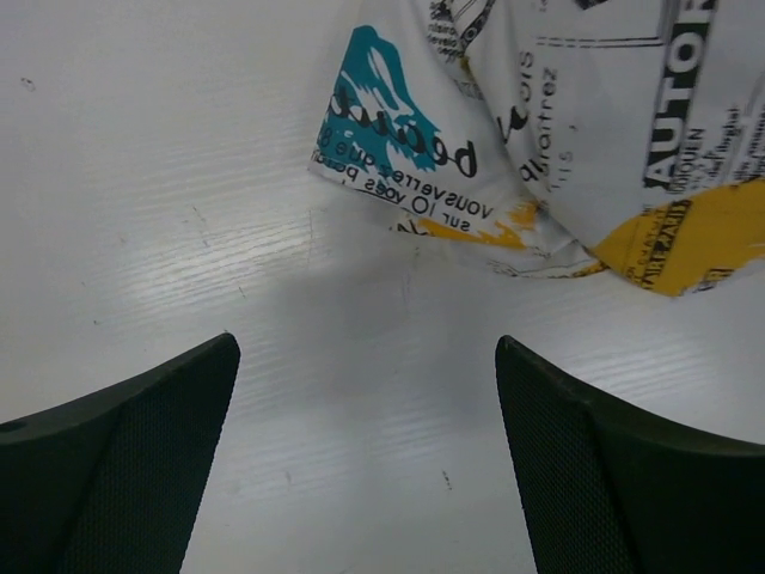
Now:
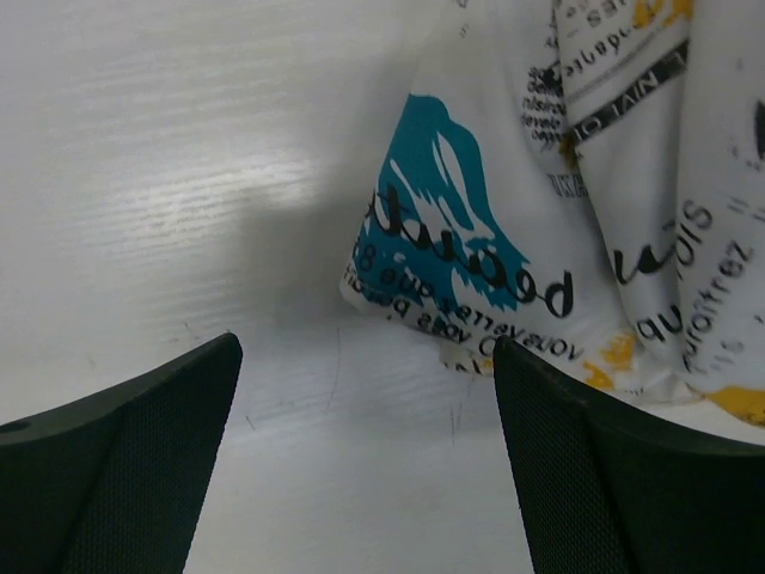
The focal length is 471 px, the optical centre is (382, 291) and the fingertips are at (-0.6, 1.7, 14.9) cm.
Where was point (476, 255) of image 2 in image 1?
[402, 129]
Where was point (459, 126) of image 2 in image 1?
[385, 40]
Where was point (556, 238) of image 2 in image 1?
[459, 118]
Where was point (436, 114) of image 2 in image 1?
[370, 35]
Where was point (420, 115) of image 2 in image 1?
[359, 38]
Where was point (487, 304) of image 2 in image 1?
[414, 167]
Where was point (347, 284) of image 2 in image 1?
[314, 159]
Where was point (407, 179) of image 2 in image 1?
[352, 80]
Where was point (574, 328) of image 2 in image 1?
[482, 190]
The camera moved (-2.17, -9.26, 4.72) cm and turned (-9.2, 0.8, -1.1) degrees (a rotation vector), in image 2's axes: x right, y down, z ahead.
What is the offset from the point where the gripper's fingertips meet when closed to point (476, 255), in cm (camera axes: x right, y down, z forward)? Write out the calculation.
Match in image 1: (402, 129)
Lens distortion: small
Corrected for the turn = (402, 129) rotated by (9.2, -0.8, 1.1) degrees = (401, 39)
Shift in y = 39 - 255 = -216 px
Pixels from centre = 39 - 291 = -252 px
Depth = (focal length * move down - pixels from centre * move ahead) / shift = (471 * (-9.26) - (-252) * 4.72) / (-216) = (-4361.46 - (-1189.44)) / (-216) = -3172.02 / (-216) = 14.7 cm
Right of the camera = (x - centre x) * depth / focal length = (476 - 382) * 14.7 / 471 = 2.9 cm
Down from the camera = (y - centre y) * depth / focal length = (255 - 291) * 14.7 / 471 = -1.1 cm
Offset = (right, down, depth) - fingertips = (2.9, -1.1, 14.7) - (-0.6, 1.7, 14.9) = (3.5, -2.8, -0.2) cm
Between the fingers? no
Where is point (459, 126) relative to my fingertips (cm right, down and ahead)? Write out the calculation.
Match in image 1: (385, 40)
Lens distortion: small
Corrected for the turn = (385, 40) rotated by (9.2, -0.8, 1.1) degrees = (384, -67)
Shift in y = -67 - 126 = -193 px
Pixels from centre = -67 - 291 = -358 px
Depth = (focal length * move down - pixels from centre * move ahead) / shift = (471 * (-9.26) - (-358) * 4.72) / (-193) = (-4361.46 - (-1689.76)) / (-193) = -2671.7 / (-193) = 13.8 cm
Right of the camera = (x - centre x) * depth / focal length = (459 - 382) * 13.8 / 471 = 2.3 cm
Down from the camera = (y - centre y) * depth / focal length = (126 - 291) * 13.8 / 471 = -4.8 cm
Offset = (right, down, depth) - fingertips = (2.3, -4.8, 13.8) - (-0.6, 1.7, 14.9) = (2.9, -6.5, -1.1) cm
Between the fingers? no
